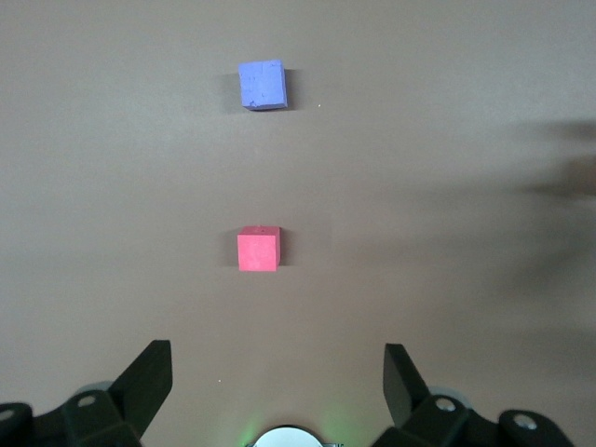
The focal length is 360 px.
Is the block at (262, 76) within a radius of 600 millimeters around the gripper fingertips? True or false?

True

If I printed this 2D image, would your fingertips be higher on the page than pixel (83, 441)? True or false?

True

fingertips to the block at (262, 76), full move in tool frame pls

Left: 45 millimeters, then up: 244 millimeters, then forward: 367 millimeters

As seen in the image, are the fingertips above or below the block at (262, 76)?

Below

